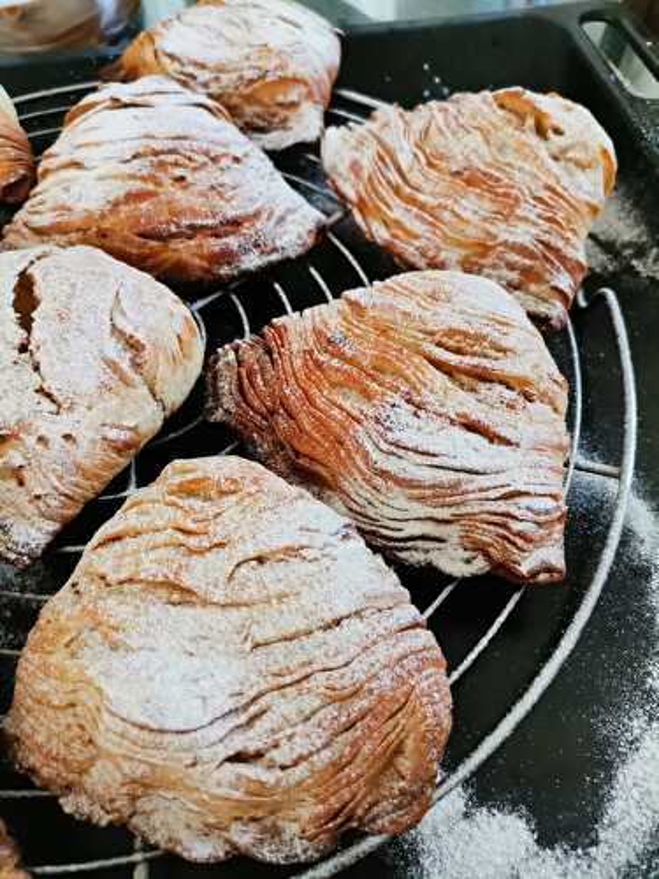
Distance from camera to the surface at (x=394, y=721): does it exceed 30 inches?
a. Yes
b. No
b.

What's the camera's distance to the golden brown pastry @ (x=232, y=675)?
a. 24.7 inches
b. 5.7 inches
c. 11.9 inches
c.

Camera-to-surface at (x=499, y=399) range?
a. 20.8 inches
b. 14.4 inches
b.

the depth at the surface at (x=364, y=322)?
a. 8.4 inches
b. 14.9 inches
b.

